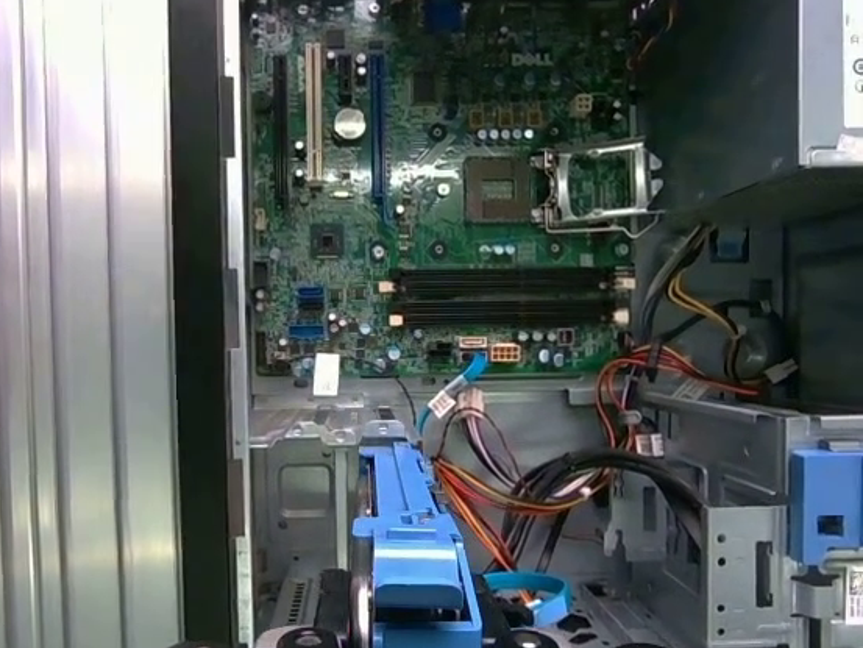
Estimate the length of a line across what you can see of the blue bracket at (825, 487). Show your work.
Real size ≈ 4.1 cm
Endpoints: (825, 450), (825, 551)
Apparent size = 551 - 450 = 101 px
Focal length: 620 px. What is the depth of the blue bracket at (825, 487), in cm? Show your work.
Depth = focal length · real size / apparent size = 620 · 4.1 / 101 = 25.2 cm
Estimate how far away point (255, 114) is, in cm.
39.1
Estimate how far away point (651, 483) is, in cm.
35.7
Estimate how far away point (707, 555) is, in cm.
25.7
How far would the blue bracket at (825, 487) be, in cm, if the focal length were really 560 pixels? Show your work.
Depth = focal length · real size / apparent size = 560 · 4.1 / 101 = 22.7 cm
